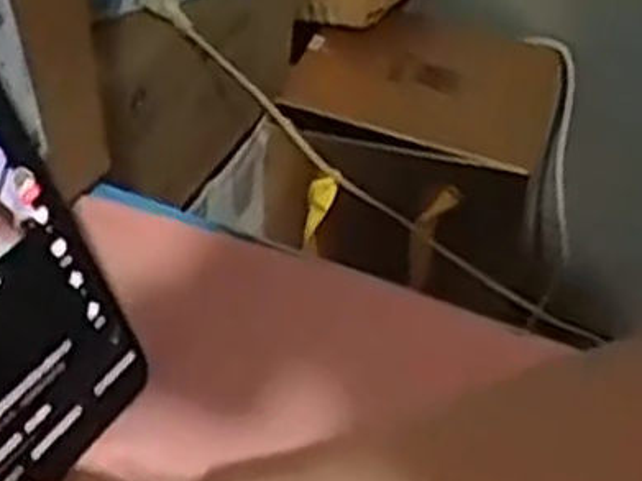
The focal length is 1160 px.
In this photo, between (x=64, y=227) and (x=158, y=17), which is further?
(x=158, y=17)

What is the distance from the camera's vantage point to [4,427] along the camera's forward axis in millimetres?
341

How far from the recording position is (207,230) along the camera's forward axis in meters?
0.453

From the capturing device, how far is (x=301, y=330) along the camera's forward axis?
1.375ft

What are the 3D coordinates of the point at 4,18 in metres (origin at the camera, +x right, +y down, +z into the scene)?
(-0.105, -0.074, 0.391)

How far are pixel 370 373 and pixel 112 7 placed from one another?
39.1 cm

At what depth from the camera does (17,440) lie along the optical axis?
0.344m

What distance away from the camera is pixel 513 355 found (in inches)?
15.90

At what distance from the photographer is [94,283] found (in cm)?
37.2

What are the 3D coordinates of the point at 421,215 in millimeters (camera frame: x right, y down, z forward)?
(80, -20, 917)

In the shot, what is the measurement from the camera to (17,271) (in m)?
0.352

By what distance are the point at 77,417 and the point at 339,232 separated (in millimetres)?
590

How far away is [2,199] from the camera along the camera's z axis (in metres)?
0.349

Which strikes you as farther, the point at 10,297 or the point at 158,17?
the point at 158,17

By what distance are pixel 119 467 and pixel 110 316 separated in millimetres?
49

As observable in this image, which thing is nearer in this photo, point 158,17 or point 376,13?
point 158,17

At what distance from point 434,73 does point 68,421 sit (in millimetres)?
664

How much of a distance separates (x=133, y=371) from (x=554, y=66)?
71.7 centimetres

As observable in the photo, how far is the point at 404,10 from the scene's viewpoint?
1.054 m

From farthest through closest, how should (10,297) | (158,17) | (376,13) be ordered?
(376,13) → (158,17) → (10,297)

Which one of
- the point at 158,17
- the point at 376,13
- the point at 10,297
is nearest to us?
the point at 10,297

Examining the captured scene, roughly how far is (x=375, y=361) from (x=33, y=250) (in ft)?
0.409

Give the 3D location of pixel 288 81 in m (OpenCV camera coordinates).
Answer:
(-0.028, -0.139, 1.013)
